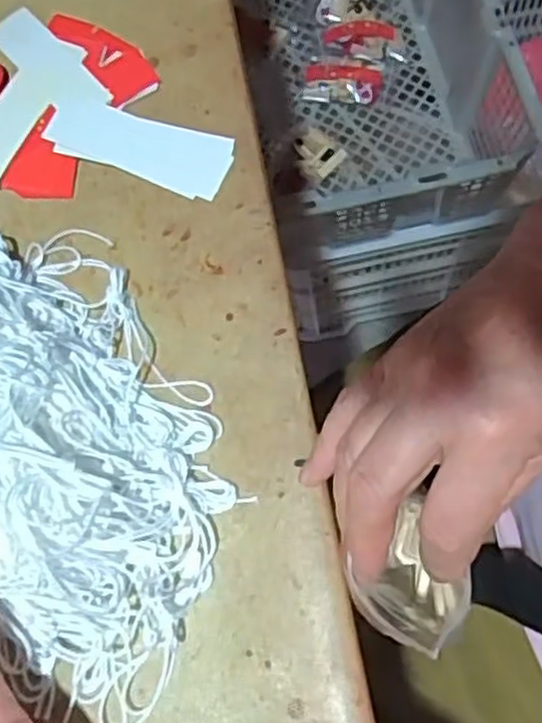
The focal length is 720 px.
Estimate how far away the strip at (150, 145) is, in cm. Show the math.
Edges: (47, 126), (228, 172)
Real size ≈ 9.4 cm
Apparent size = √((228 − 47)² + (172 − 126)²) = 187 px
Distance from the camera = focal length × real size ÷ apparent size = 720 × 9.4 ÷ 187 = 36.2 cm
